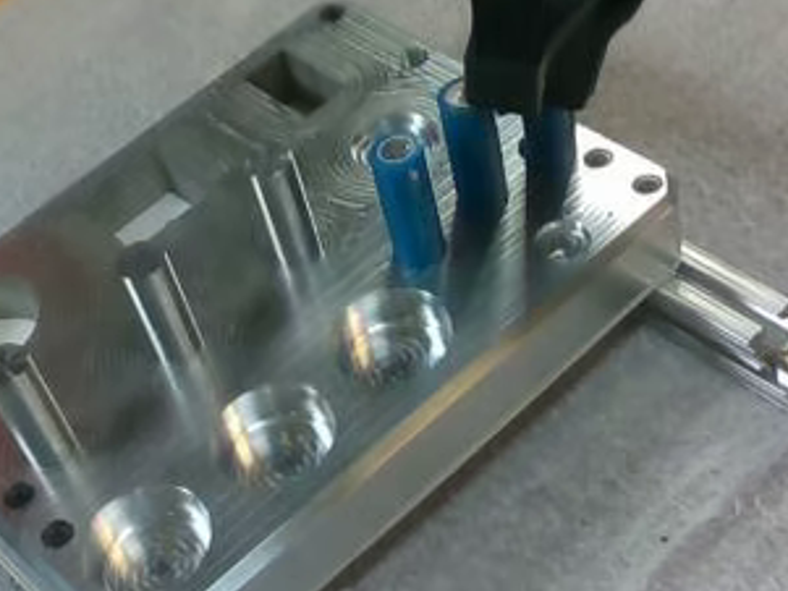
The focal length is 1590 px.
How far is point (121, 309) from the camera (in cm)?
54.7
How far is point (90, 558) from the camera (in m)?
0.485
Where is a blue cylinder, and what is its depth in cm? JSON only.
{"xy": [399, 147], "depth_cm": 51.1}
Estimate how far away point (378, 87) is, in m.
0.598
